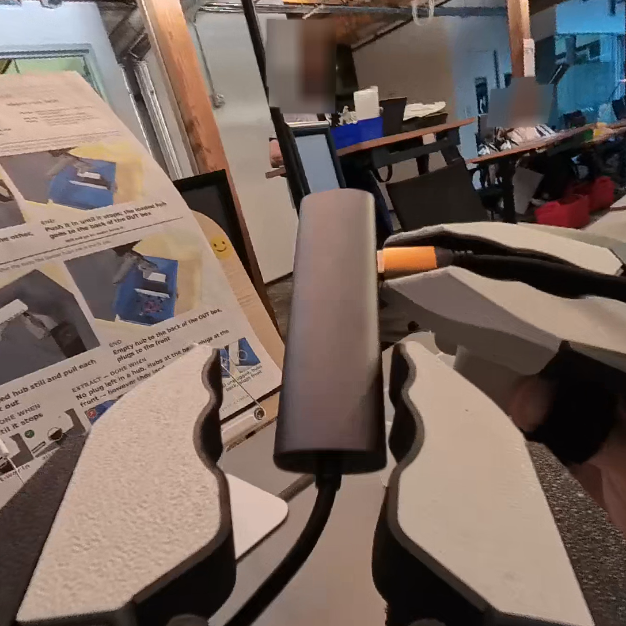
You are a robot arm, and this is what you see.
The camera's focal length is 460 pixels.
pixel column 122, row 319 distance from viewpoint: 42.2 cm
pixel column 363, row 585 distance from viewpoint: 37.8 cm
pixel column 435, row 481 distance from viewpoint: 7.8 cm
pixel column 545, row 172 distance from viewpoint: 499.2 cm
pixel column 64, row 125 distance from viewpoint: 50.1 cm
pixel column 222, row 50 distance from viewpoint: 546.2 cm
